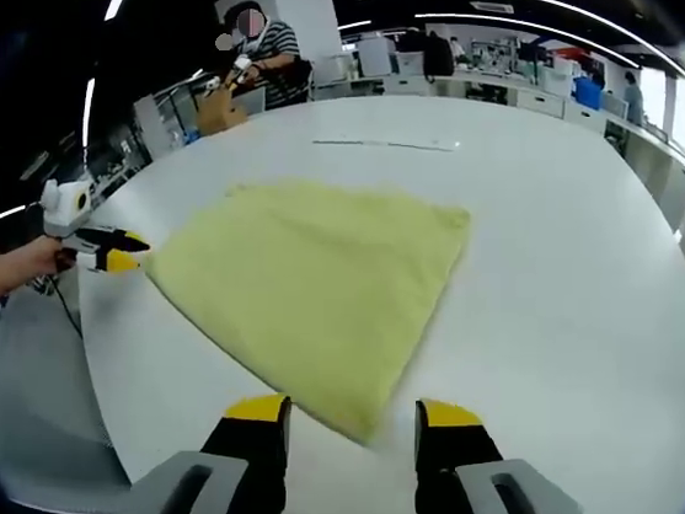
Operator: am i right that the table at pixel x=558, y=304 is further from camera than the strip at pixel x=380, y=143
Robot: No
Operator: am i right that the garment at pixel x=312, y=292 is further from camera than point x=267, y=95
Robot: No
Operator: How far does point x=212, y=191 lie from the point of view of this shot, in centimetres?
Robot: 44.4
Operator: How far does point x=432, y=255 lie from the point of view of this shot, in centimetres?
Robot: 19.9
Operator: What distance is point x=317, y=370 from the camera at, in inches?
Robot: 5.9
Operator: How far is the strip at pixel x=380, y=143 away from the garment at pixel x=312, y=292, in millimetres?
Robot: 351
